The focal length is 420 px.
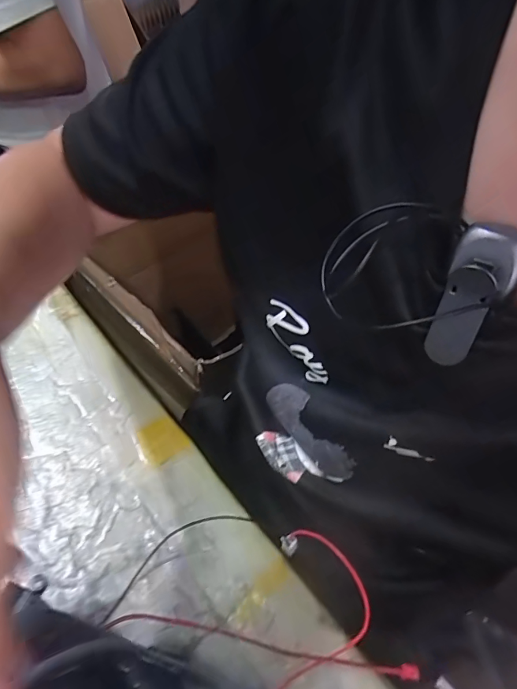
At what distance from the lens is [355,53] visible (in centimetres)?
19.4

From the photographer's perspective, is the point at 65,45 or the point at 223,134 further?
the point at 65,45

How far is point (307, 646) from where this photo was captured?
249 millimetres

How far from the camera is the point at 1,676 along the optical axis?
11.8 cm

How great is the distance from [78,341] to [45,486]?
0.450 feet

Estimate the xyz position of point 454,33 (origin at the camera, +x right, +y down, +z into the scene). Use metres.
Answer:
(0.079, -0.125, 0.172)

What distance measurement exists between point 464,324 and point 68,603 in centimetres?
27.9

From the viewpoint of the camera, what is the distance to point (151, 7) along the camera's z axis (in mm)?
2262

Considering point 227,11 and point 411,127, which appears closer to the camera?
point 411,127

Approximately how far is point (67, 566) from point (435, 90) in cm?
33.3

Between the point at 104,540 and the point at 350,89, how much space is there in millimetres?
305

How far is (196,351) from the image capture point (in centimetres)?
127.7

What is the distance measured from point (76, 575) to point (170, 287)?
0.910 m

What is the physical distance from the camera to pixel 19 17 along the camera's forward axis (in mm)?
574

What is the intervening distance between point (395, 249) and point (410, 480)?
0.141 metres

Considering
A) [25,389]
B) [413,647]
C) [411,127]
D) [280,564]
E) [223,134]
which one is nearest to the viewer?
[411,127]

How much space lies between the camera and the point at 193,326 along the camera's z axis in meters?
1.245

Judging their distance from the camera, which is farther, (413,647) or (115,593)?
(413,647)

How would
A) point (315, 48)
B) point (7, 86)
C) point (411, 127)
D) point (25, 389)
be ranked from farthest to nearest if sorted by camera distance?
point (7, 86)
point (25, 389)
point (315, 48)
point (411, 127)

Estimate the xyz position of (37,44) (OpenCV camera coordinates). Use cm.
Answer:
(-33.0, -44.7, 62.8)

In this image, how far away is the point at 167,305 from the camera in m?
1.145

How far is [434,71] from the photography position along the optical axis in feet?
0.576

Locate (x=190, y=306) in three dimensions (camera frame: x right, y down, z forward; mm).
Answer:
(-197, -109, 1205)
